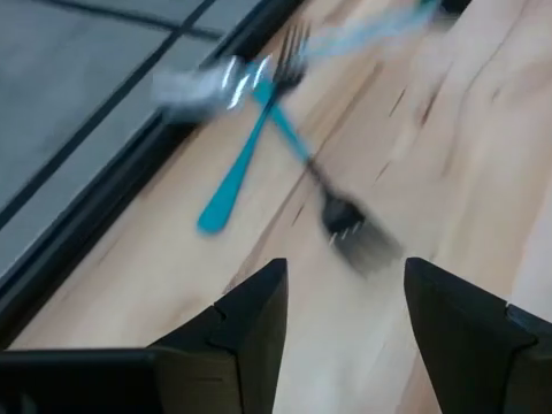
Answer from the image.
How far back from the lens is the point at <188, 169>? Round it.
26 cm

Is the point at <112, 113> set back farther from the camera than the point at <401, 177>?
yes

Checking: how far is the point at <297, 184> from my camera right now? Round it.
23 cm

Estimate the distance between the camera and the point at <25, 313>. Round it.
23 cm

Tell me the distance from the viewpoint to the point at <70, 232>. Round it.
24 cm

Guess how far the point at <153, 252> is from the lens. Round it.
23 cm

